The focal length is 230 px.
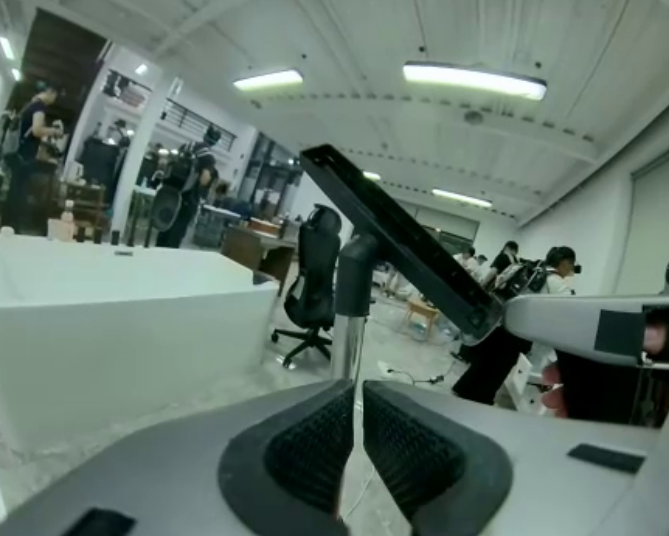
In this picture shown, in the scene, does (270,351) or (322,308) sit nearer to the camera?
(322,308)

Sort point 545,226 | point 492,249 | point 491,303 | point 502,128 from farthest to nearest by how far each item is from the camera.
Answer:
point 492,249 → point 545,226 → point 502,128 → point 491,303

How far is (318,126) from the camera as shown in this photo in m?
4.015

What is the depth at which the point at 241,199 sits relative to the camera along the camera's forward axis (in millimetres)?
4814

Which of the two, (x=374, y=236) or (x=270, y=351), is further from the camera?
(x=270, y=351)

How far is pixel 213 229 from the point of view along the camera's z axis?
4.290 metres

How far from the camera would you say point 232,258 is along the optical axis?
248.4 centimetres

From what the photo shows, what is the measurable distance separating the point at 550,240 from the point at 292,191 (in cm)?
471.4

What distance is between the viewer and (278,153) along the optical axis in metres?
4.605

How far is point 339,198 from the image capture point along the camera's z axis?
253 millimetres

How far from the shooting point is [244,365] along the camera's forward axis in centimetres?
134.6

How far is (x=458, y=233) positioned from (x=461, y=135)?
1993 millimetres

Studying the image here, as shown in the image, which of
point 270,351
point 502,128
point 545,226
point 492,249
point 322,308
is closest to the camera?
point 322,308

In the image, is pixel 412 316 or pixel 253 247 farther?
pixel 412 316

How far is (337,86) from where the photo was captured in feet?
8.592

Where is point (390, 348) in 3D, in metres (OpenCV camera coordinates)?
(0.596, 0.880, 2.419)

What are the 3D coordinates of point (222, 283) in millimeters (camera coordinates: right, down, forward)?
(-593, 83, 1194)

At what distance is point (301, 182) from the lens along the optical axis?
4.589 meters

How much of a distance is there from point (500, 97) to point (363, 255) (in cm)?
273.6

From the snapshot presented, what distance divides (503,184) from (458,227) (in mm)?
1174

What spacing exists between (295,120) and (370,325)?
386.1 cm

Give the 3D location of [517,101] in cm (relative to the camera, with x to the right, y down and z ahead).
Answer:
(176.5, -164.7, 160.6)

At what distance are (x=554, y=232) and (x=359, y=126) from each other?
3.565 meters
